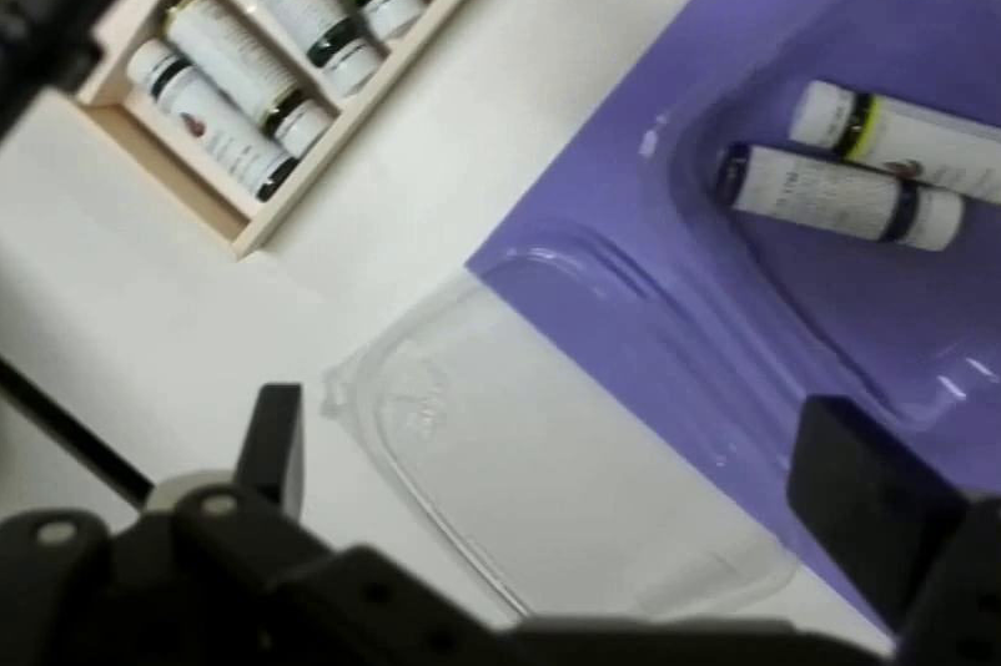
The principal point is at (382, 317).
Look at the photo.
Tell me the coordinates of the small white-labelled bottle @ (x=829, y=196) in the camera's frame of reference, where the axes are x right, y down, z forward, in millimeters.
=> (156, -42, 320)
